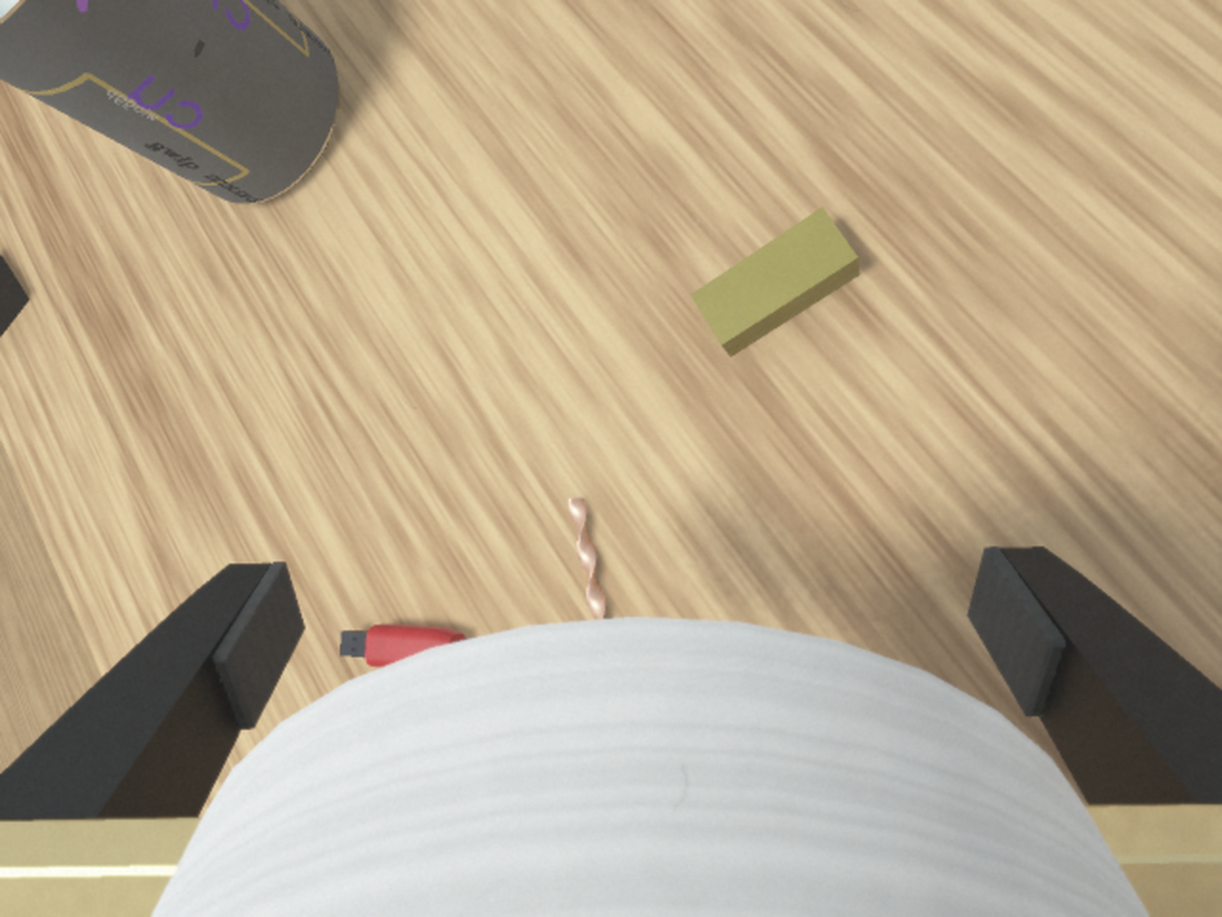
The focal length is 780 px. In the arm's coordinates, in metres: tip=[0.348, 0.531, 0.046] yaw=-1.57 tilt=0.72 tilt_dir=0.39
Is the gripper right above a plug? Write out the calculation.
Plug: at (394, 642)
Spot straight below the gripper: (751, 575)
Gap right in the picture ≈ -0.112 m
Gap up in the picture ≈ -0.020 m
Picture right, in the arm's axes = (cos(yaw), sin(yaw)) = (cos(-1.57), sin(-1.57)) = (0.001, -1.000)
Picture up, in the arm's axes = (-sin(yaw), cos(yaw)) = (1.000, 0.001)
Move = gap right * picture right + gap up * picture up = -0.112 * (0.001, -1.000) + (-0.020) * (1.000, 0.001) = (-0.020, 0.112) m
New position = tip + move = (0.348, 0.531) + (-0.020, 0.112) = (0.328, 0.643) m
Length of the move = sqrt((-0.020)^2 + 0.112^2) = 0.114 m
Lined up (within 0.02 m)? 0.114 >= 0.02, so no
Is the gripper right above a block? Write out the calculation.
Block: at (778, 281)
Spot straight below the gripper: (751, 575)
Gap right in the picture ≈ 0.013 m
Gap up in the picture ≈ 0.082 m
Picture right, in the arm's axes = (cos(yaw), sin(yaw)) = (cos(-1.57), sin(-1.57)) = (0.001, -1.000)
Picture up, in the arm's axes = (-sin(yaw), cos(yaw)) = (1.000, 0.001)
Move = gap right * picture right + gap up * picture up = 0.013 * (0.001, -1.000) + 0.082 * (1.000, 0.001) = (0.082, -0.013) m
New position = tip + move = (0.348, 0.531) + (0.082, -0.013) = (0.430, 0.518) m
Length of the move = sqrt(0.082^2 + (-0.013)^2) = 0.083 m
Lined up (within 0.02 m)? 0.083 >= 0.02, so no
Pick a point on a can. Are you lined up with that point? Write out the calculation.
Can: at (184, 83)
Spot straight below the gripper: (751, 575)
Gap right in the picture ≈ -0.160 m
Gap up in the picture ≈ 0.155 m
Picture right, in the arm's axes = (cos(yaw), sin(yaw)) = (cos(-1.57), sin(-1.57)) = (0.001, -1.000)
Picture up, in the arm's axes = (-sin(yaw), cos(yaw)) = (1.000, 0.001)
Move = gap right * picture right + gap up * picture up = -0.160 * (0.001, -1.000) + 0.155 * (1.000, 0.001) = (0.155, 0.160) m
New position = tip + move = (0.348, 0.531) + (0.155, 0.160) = (0.503, 0.691) m
Length of the move = sqrt(0.155^2 + 0.160^2) = 0.223 m
Lined up (within 0.02 m)? 0.223 >= 0.02, so no
